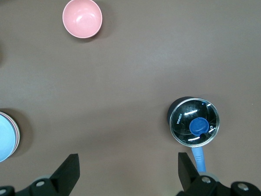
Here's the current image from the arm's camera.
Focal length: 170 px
remaining end effector advance to the pot seen at (195, 121): 364 millimeters
the pot seen at (195, 121) left or right of hand: right
